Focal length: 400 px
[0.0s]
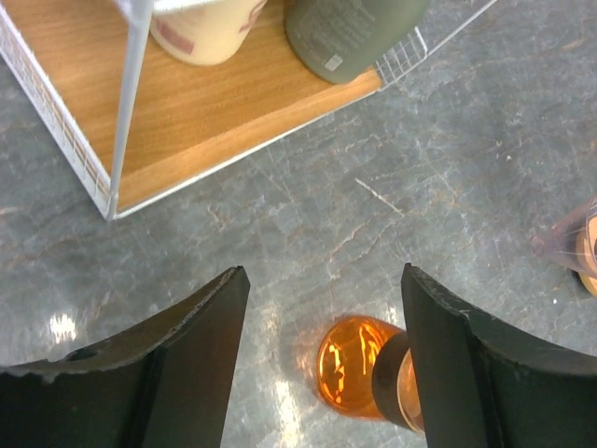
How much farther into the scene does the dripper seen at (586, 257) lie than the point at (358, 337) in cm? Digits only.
17.8
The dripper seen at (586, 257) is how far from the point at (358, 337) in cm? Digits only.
39.0
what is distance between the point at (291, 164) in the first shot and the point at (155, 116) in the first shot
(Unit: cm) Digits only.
12.1
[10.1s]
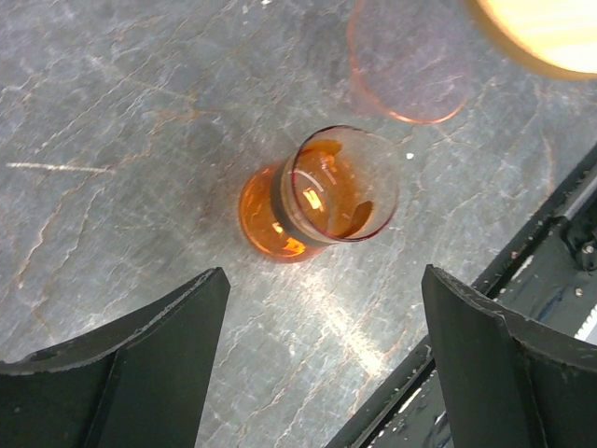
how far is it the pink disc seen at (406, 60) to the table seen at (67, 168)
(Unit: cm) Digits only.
33.7
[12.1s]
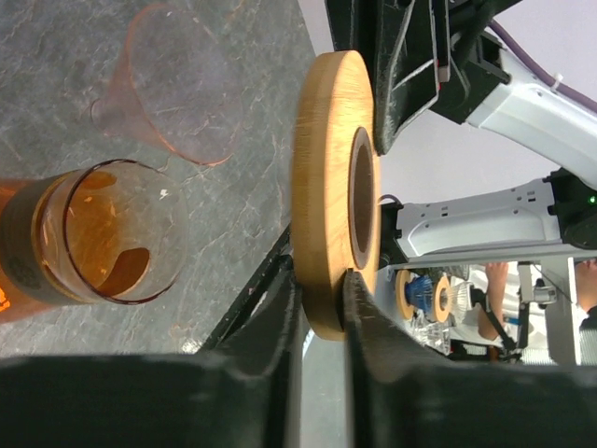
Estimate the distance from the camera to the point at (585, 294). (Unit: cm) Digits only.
95.4
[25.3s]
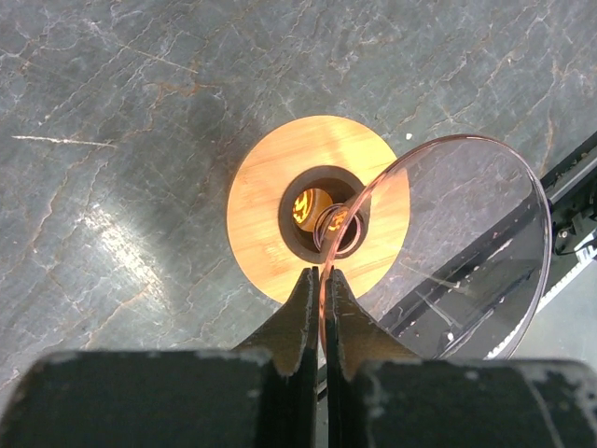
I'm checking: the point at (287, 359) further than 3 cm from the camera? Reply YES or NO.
YES
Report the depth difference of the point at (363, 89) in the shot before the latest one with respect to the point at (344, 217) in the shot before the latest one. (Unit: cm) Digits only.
3.4
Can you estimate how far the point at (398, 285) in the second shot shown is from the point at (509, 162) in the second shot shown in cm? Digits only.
21.0
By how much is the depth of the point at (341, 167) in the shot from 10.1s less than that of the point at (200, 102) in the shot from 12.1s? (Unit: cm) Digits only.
16.2
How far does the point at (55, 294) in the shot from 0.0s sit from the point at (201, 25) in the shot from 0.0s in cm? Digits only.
20.9
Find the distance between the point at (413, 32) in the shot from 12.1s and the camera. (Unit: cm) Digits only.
22.9
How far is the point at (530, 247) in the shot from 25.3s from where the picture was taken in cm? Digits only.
17.4
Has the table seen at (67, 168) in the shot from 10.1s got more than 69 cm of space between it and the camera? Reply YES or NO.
NO
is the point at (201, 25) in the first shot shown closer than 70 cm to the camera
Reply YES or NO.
YES
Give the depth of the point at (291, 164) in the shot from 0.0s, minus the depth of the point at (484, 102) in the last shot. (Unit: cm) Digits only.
-6.4
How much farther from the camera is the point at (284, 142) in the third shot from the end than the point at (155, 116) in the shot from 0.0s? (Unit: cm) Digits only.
5.3
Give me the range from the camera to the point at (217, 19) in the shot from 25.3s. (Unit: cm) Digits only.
34.0
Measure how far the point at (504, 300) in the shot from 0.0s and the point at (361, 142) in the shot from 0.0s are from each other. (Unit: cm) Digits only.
26.4
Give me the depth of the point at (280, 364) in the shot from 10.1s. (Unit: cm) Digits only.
34.7
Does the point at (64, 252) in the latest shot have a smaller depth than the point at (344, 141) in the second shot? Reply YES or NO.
NO
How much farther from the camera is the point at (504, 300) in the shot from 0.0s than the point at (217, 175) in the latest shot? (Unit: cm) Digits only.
11.1
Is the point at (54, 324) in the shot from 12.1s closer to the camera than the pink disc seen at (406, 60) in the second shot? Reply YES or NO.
YES
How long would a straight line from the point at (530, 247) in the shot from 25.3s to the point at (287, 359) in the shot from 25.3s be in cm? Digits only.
14.9
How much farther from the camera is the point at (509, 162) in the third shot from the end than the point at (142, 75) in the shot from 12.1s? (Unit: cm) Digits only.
7.4
